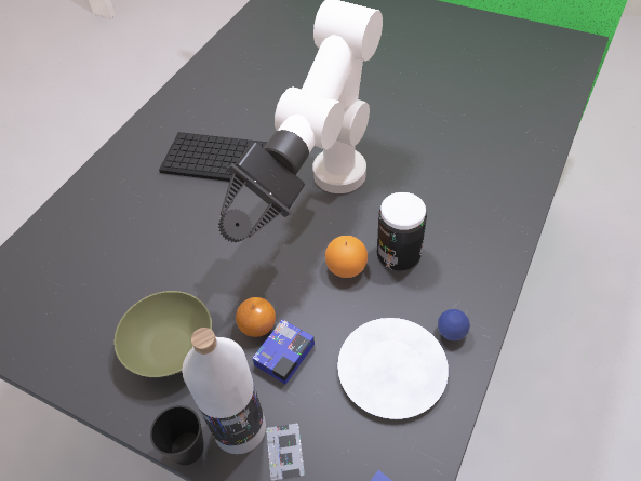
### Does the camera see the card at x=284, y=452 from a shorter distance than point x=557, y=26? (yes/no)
Yes.

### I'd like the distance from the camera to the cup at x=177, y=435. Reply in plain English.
From the lens, the cup at x=177, y=435 is about 0.99 m away.

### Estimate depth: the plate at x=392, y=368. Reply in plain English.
The distance between the lens and the plate at x=392, y=368 is 1.05 m.

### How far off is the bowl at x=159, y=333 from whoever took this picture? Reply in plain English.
The camera sees the bowl at x=159, y=333 at a depth of 1.12 m.

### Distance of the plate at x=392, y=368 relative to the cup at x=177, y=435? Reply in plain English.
The plate at x=392, y=368 lies at a distance from the cup at x=177, y=435 of about 0.38 m.

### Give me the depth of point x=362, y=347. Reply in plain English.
From where the picture was taken, point x=362, y=347 is about 1.08 m away.

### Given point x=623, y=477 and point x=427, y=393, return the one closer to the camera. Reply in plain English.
Comparing point x=623, y=477 with point x=427, y=393, the nearer to the camera is point x=427, y=393.

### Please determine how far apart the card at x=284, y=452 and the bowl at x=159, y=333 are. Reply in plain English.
The actual distance between the card at x=284, y=452 and the bowl at x=159, y=333 is close to 0.33 m.

